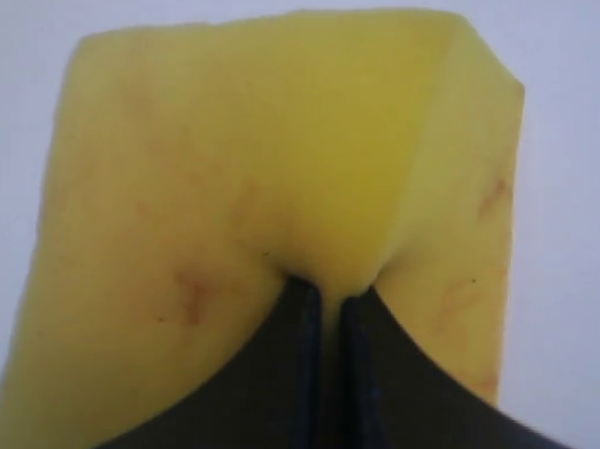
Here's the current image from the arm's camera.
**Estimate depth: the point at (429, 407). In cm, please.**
7.0 cm from the camera.

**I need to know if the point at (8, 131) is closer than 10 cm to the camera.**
No.

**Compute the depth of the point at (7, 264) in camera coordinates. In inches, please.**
Depth: 8.6 in.

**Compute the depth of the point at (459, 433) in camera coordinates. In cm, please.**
It's about 6.3 cm away.

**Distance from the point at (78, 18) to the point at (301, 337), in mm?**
It's about 186 mm.

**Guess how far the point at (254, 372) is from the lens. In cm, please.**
Roughly 8.0 cm.

